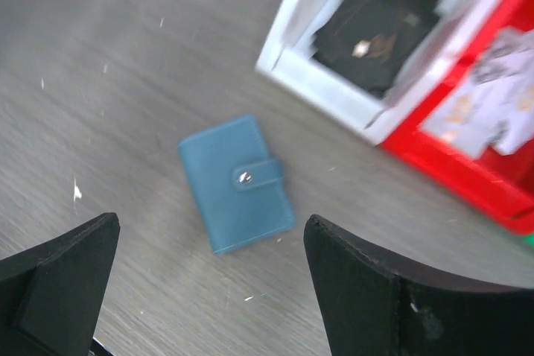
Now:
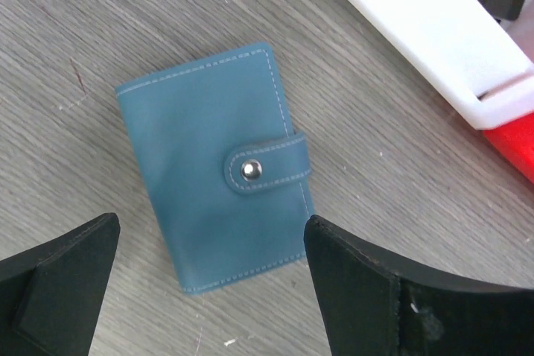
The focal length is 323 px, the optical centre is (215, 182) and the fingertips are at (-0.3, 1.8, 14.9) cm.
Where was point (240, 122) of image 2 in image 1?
[238, 153]
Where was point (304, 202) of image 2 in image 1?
[281, 196]
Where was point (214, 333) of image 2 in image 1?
[238, 291]
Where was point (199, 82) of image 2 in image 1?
[217, 136]
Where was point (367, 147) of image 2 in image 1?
[322, 165]
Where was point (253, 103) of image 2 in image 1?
[245, 143]
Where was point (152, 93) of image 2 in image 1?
[193, 143]
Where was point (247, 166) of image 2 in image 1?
[243, 175]
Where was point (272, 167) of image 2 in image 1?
[258, 175]
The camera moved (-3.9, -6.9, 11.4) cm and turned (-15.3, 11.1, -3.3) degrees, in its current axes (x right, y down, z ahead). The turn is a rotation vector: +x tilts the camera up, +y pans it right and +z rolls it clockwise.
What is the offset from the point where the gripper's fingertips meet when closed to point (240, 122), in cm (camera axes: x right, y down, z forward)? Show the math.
In image 1: (238, 153)
Lens distortion: small
With the camera's turn undone = (238, 153) rotated by (15.3, -11.1, 3.3) degrees = (179, 61)
Disparity in x = 179 - 240 = -61 px
Pixels from centre = 179 - 215 = -36 px
Depth = (focal length × move right - pixels from centre × move ahead) / disparity = (323 × (-3.9) - (-36) × 11.4) / (-61) = (-1259.7 - (-410.4)) / (-61) = -849.3 / (-61) = 13.9 cm
Right of the camera = (x - centre x) × depth / focal length = (240 - 215) × 13.9 / 323 = 1.1 cm
Down from the camera = (y - centre y) × depth / focal length = (122 - 182) × 13.9 / 323 = -2.6 cm
From the fingertips = (right, down, depth) - fingertips = (1.1, -2.6, 13.9) - (-0.3, 1.8, 14.9) = (1.4, -4.4, -1.0) cm
Between the fingers? no
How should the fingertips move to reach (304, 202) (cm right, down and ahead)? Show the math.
In image 1: (281, 196)
Lens distortion: small
With the camera's turn undone = (281, 196) rotated by (15.3, -11.1, 3.3) degrees = (220, 111)
Disparity in y = 111 - 202 = -91 px
Pixels from centre = 111 - 182 = -71 px
Depth = (focal length × move down - pixels from centre × move ahead) / disparity = (323 × (-6.9) - (-71) × 11.4) / (-91) = (-2228.7 - (-809.4)) / (-91) = -1419.3 / (-91) = 15.6 cm
Right of the camera = (x - centre x) × depth / focal length = (304 - 215) × 15.6 / 323 = 4.3 cm
Down from the camera = (y - centre y) × depth / focal length = (202 - 182) × 15.6 / 323 = 1.0 cm
From the fingertips = (right, down, depth) - fingertips = (4.3, 1.0, 15.6) - (-0.3, 1.8, 14.9) = (4.6, -0.8, 0.7) cm
Between the fingers? maybe
